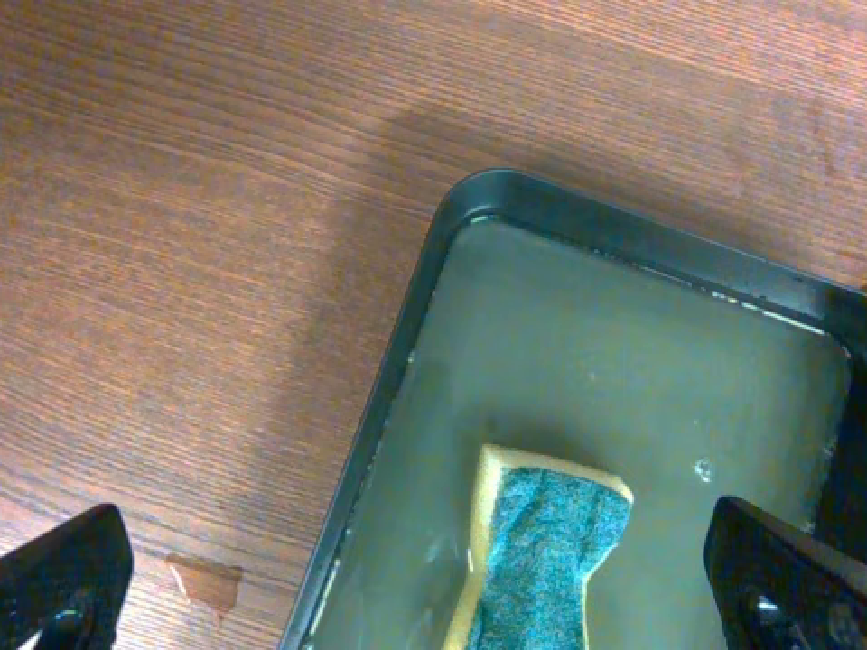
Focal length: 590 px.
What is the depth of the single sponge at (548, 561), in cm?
21.3
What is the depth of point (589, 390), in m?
0.241
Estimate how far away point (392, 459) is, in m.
0.237
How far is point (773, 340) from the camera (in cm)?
24.3
